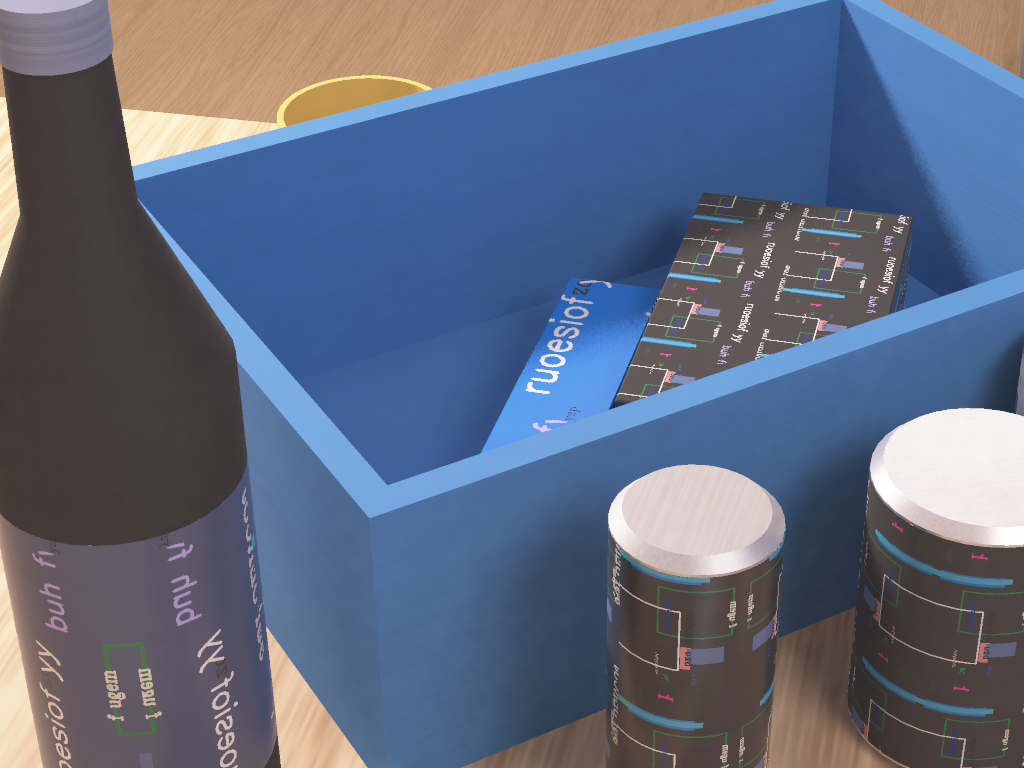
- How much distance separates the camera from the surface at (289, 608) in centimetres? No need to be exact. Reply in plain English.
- The camera sees the surface at (289, 608) at a depth of 75 centimetres.
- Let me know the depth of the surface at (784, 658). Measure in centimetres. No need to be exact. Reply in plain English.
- The surface at (784, 658) lies at roughly 76 centimetres from the camera.
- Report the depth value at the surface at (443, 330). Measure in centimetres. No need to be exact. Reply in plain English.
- Along the camera's viewing axis, the surface at (443, 330) is 94 centimetres out.
